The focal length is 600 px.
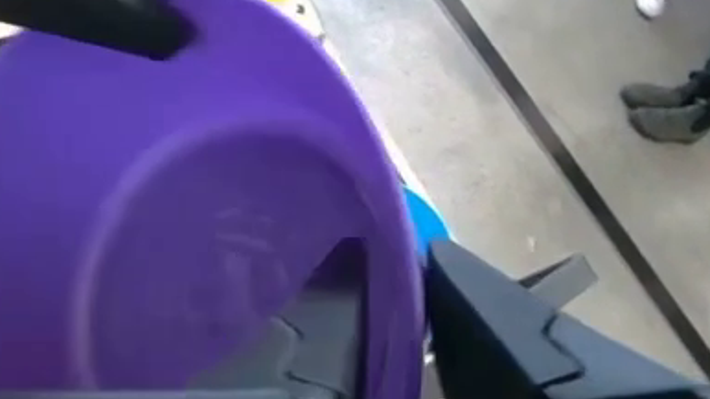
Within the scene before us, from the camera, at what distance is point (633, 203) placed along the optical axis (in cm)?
179.0

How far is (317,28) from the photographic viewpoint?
1.376ft

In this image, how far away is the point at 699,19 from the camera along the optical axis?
7.690ft

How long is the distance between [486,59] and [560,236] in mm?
577

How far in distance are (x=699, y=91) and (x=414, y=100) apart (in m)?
0.960

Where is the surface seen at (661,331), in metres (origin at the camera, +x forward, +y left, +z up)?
(1.624, -0.823, -0.354)

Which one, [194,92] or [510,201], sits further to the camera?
[510,201]

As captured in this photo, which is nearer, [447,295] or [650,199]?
[447,295]

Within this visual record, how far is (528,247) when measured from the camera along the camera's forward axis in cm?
157.2

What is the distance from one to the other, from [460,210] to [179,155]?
1.431 m

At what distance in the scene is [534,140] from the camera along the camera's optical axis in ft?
5.708

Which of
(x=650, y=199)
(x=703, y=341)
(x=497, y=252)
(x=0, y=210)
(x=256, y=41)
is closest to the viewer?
(x=256, y=41)

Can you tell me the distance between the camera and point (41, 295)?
5.69 inches

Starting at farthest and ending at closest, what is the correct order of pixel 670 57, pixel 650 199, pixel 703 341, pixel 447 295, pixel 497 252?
1. pixel 670 57
2. pixel 650 199
3. pixel 703 341
4. pixel 497 252
5. pixel 447 295

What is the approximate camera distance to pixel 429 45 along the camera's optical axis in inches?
68.81

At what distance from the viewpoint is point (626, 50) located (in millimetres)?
2092

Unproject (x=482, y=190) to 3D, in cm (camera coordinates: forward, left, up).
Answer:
(159.3, -33.9, 2.7)

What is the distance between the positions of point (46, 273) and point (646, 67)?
2295 millimetres

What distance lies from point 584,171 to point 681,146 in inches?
18.66

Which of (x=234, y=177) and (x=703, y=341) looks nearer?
(x=234, y=177)

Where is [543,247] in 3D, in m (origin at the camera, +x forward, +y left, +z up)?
(1.590, -0.498, -0.124)

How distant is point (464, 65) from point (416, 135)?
335mm

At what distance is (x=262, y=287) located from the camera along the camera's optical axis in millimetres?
138
